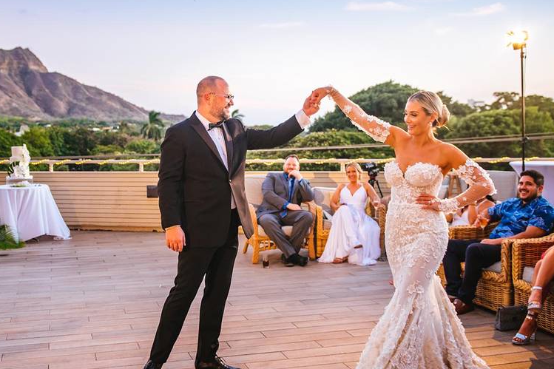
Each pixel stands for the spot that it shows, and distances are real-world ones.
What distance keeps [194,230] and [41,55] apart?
892 inches

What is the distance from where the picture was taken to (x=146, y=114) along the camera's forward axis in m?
36.1

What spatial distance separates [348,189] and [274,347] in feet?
12.2

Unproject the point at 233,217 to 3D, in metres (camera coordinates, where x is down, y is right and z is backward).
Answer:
(0.17, -0.23, -3.07)

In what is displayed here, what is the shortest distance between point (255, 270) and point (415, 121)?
11.8 ft

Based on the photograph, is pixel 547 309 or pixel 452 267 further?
pixel 452 267

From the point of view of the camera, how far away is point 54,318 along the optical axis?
4.38m

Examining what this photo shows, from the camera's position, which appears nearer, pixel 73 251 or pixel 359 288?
pixel 359 288

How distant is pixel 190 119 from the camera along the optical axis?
2943 millimetres

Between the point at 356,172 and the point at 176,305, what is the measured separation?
4.44 m

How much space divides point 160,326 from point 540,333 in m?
2.59

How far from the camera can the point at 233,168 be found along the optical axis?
2985 millimetres

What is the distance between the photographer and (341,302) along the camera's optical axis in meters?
4.90

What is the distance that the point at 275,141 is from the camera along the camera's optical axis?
10.4ft

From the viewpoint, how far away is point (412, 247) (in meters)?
3.07

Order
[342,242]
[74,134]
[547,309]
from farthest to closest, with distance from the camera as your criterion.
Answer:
[74,134] → [342,242] → [547,309]

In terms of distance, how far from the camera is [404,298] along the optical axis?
2.96 m

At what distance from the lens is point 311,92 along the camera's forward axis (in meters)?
3.24

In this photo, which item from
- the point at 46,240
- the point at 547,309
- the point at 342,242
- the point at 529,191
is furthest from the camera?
the point at 46,240

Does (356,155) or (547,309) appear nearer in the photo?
(547,309)

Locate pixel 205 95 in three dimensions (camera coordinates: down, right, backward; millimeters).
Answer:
(-450, -361, -2939)

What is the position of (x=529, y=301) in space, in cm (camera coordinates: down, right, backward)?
(75, 162, -384)

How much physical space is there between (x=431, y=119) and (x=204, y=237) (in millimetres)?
1322
